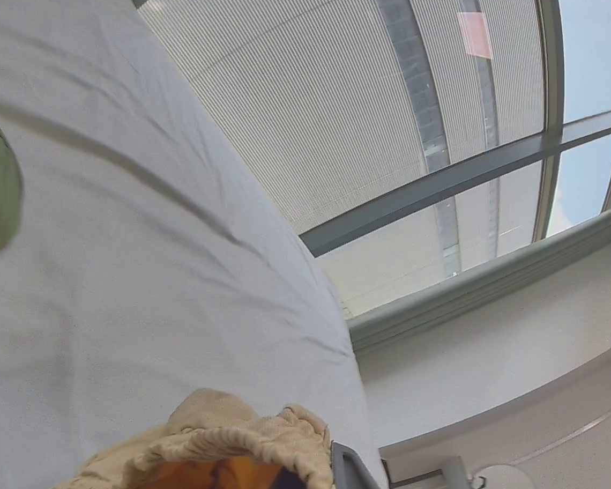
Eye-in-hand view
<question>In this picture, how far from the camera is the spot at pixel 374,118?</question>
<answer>It's 1.255 metres away.</answer>
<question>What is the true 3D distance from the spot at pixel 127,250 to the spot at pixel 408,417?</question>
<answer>Somewhere around 2.024 metres.</answer>
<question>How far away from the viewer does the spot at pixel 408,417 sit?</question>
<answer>I'd say 1.645 metres.</answer>
